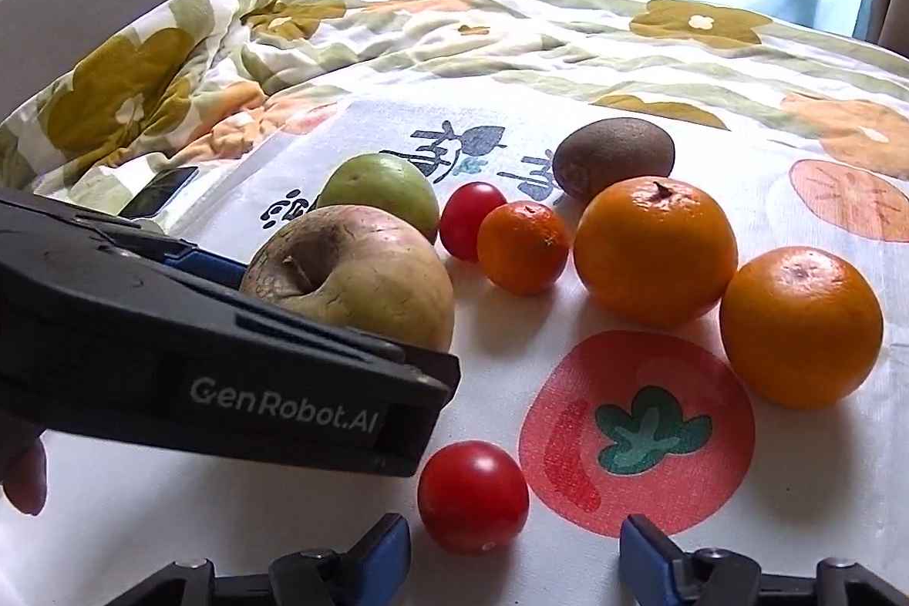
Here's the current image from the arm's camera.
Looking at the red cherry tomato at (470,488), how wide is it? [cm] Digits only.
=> 3.0
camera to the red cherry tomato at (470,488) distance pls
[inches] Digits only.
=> 5.8
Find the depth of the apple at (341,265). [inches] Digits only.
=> 6.1
